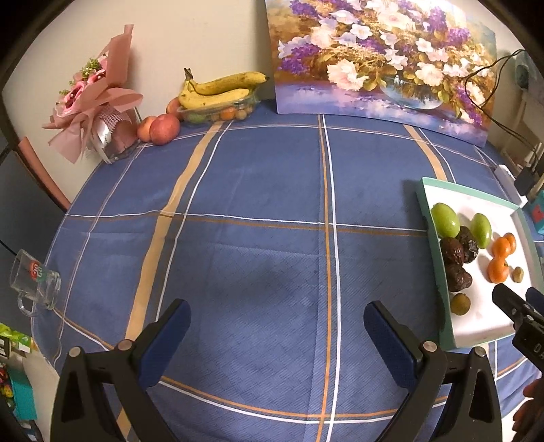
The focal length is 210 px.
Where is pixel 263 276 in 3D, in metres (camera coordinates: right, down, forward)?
(-0.012, 0.039, 0.215)

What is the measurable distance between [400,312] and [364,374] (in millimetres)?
73

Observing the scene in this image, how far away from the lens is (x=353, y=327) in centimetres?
17.9

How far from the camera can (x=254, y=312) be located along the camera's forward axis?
0.646 feet

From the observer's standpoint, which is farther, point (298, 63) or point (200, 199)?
point (298, 63)

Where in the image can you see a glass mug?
[34,284]

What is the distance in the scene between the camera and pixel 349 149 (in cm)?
30.5

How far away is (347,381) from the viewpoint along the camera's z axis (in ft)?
0.497

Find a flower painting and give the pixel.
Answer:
[381, 58]

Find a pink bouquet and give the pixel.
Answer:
(92, 99)

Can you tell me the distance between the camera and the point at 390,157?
29.0 cm

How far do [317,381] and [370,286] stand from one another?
4.32 inches

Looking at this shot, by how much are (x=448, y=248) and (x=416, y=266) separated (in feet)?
0.153

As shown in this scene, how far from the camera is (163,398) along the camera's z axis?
0.149 meters

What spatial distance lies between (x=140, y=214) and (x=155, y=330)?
282 mm

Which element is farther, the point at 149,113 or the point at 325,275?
the point at 149,113

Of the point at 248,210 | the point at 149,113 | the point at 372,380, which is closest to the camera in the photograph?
the point at 372,380

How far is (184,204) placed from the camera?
281 mm

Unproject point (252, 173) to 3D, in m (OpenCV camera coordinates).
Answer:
(-0.033, -0.097, 0.296)

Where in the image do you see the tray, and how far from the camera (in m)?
(430, 214), 0.200 m

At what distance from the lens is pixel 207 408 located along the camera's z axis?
14.6 centimetres
